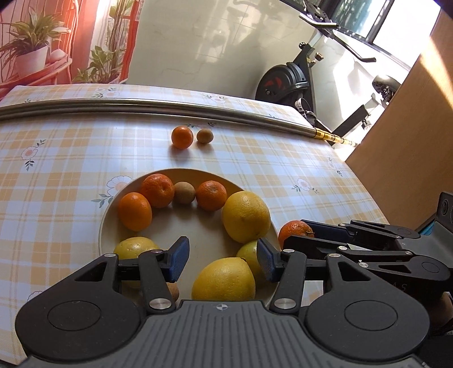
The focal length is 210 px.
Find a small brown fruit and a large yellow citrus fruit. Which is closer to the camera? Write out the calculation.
Small brown fruit: at (184, 192), depth ~ 24.7 cm
Large yellow citrus fruit: at (246, 216), depth ~ 21.8 cm
Depths: 21.8 < 24.7
Closer to the camera: large yellow citrus fruit
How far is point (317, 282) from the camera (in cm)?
24.7
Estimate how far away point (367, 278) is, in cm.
6.5
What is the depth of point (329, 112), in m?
1.225
